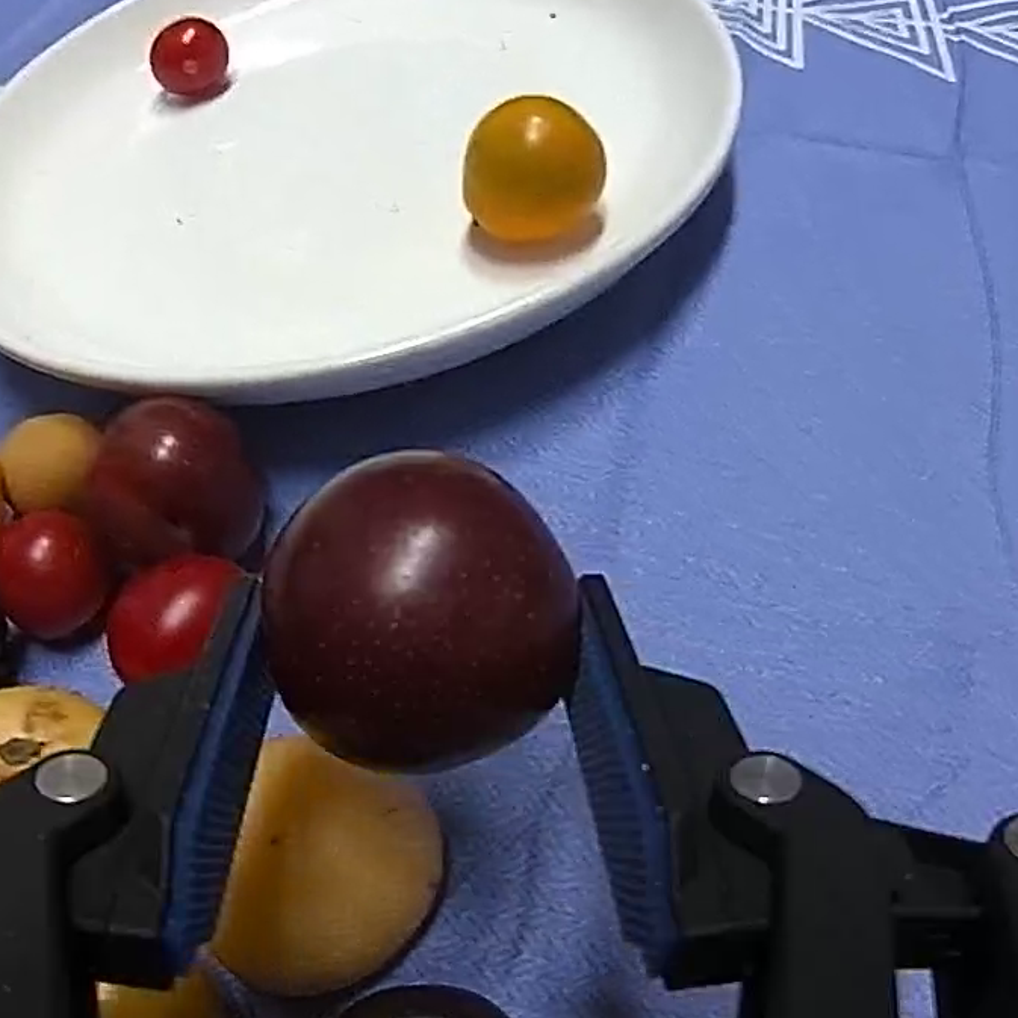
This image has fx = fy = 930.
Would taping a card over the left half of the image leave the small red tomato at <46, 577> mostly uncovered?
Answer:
No
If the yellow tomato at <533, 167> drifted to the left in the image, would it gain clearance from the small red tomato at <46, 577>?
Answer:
No
